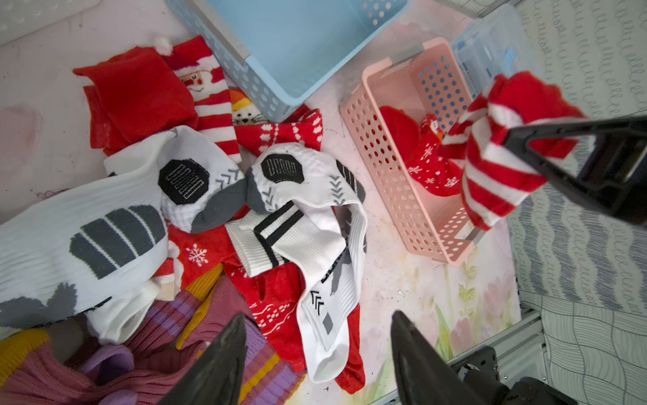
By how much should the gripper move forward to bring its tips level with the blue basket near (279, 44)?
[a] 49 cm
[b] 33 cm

b

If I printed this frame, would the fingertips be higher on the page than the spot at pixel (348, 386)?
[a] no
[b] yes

b

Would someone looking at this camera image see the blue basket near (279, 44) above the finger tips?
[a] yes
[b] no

a

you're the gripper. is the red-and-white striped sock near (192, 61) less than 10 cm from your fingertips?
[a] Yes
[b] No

b

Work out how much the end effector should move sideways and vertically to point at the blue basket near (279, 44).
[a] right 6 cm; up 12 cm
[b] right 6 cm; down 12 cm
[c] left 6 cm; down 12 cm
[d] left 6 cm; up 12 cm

d

